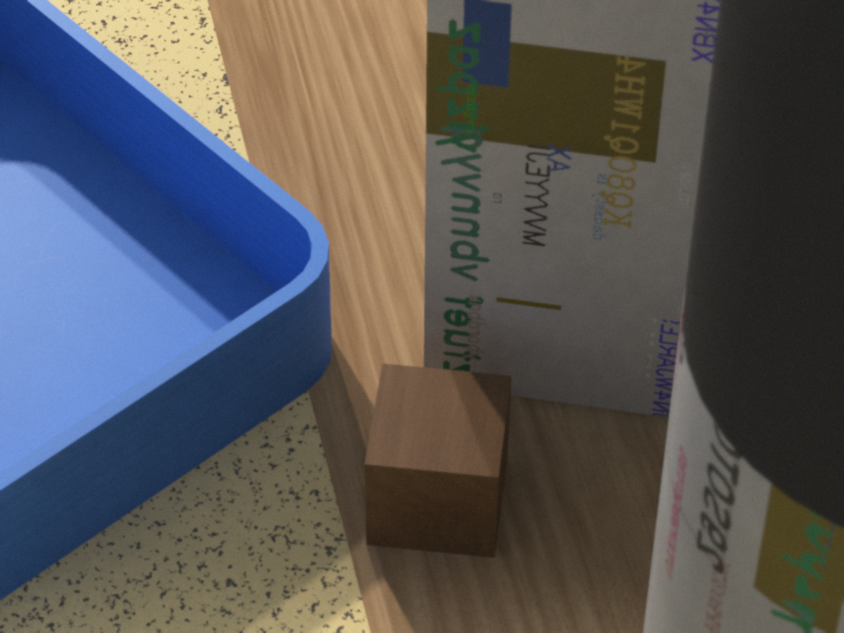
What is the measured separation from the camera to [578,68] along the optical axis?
0.517 m

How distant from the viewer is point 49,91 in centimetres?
65.5

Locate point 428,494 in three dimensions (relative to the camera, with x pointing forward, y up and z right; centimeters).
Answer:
(55.2, -3.8, 0.1)

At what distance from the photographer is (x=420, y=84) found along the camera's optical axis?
2.191 ft

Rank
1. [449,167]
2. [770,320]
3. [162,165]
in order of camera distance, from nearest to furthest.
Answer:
[770,320] → [449,167] → [162,165]

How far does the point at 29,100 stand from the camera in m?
0.658

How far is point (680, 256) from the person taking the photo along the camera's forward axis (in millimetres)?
552

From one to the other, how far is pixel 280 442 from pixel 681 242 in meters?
0.106

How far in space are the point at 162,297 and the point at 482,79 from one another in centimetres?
12.4

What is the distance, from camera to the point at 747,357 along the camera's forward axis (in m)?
0.373

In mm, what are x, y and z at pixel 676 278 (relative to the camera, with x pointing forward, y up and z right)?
(557, 8, 55)

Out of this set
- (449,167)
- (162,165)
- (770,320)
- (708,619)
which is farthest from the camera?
(162,165)

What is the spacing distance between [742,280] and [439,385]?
202 millimetres

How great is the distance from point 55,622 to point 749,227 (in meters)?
0.246

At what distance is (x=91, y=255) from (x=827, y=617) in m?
0.275

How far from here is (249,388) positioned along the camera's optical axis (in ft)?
1.900

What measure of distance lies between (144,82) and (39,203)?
4.3 centimetres

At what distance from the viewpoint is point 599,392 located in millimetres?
590

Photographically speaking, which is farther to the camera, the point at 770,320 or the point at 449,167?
the point at 449,167

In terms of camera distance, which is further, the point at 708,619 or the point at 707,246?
the point at 708,619

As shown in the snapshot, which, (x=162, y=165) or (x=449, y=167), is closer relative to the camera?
(x=449, y=167)

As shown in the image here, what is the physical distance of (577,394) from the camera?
592 mm

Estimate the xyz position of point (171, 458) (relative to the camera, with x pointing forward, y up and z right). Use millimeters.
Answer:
(573, -32, -56)
